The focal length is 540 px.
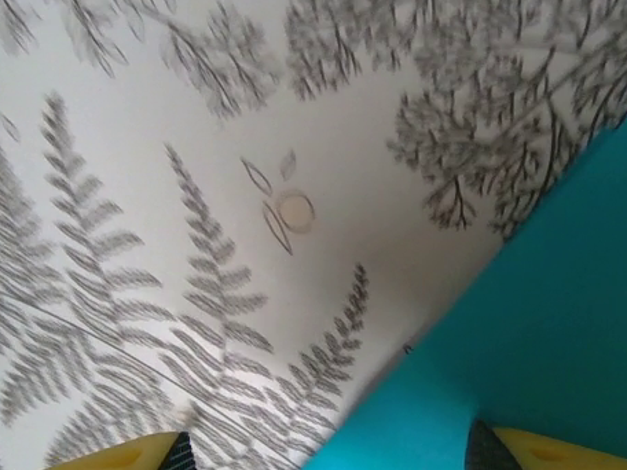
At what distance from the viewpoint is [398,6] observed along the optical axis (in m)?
0.085

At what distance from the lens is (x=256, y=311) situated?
0.109 metres

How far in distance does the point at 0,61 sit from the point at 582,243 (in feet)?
0.388

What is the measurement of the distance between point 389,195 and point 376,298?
2.0cm

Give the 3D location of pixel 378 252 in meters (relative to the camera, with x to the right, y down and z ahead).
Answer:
(0.012, 0.003, 0.096)

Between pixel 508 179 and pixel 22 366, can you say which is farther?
pixel 22 366

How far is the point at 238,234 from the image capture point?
0.346 feet

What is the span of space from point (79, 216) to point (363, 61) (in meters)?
0.071

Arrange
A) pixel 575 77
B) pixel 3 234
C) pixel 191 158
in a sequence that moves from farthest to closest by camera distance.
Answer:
pixel 3 234 > pixel 191 158 > pixel 575 77

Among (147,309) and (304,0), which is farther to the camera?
(147,309)

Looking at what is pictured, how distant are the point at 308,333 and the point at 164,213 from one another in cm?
3.8

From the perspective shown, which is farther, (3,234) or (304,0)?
(3,234)

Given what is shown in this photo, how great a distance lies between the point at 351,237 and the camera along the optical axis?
0.097 meters

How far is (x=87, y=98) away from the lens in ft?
0.359

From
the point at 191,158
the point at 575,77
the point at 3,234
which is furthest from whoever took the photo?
the point at 3,234

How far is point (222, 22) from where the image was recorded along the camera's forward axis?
9.5cm

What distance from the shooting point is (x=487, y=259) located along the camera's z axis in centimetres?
9.0

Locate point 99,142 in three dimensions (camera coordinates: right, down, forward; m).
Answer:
(-0.044, -0.019, 0.111)

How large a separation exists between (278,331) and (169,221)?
3.1 centimetres

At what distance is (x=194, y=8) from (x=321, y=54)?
2.5 centimetres

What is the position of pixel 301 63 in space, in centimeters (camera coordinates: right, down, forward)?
(-0.2, -2.9, 9.2)

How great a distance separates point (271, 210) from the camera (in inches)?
4.00

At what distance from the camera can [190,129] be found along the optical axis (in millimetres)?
103
